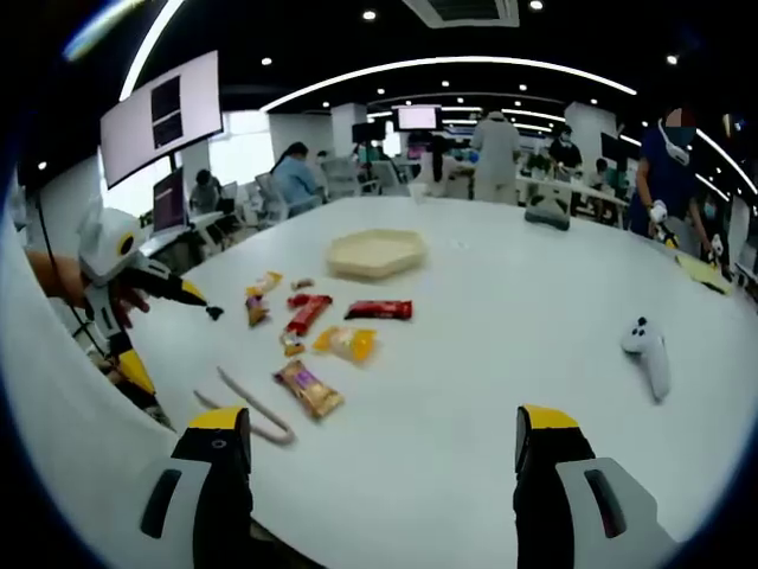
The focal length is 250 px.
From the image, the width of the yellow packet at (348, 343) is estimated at 4 centimetres.
